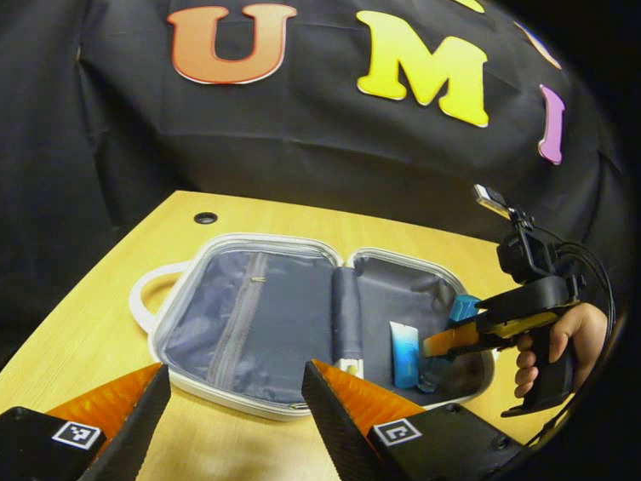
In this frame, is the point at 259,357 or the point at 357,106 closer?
the point at 259,357

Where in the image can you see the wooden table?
[216,473]

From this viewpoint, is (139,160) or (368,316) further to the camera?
(139,160)

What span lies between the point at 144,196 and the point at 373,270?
0.630 metres

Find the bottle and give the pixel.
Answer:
(460, 309)

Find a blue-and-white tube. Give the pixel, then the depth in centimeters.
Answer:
(404, 356), 31.8 centimeters

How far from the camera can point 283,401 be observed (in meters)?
0.202

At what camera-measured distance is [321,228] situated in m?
0.604

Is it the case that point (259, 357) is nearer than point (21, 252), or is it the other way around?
point (259, 357)

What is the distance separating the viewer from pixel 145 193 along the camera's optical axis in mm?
621

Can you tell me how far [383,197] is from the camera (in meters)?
0.666

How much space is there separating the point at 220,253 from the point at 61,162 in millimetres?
529

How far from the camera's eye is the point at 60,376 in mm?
146

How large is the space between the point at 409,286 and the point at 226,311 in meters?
0.315

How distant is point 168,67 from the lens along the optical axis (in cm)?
43.9

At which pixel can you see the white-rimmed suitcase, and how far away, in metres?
[242,397], 0.192 metres

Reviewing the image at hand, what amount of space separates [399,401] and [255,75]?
0.649m

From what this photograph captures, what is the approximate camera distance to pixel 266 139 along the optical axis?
1.882 feet

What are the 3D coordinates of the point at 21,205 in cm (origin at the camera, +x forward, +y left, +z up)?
(32.6, 66.8, 11.5)

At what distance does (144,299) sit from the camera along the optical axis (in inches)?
11.30

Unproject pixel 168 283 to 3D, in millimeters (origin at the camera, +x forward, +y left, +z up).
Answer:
(330, 210, -70)
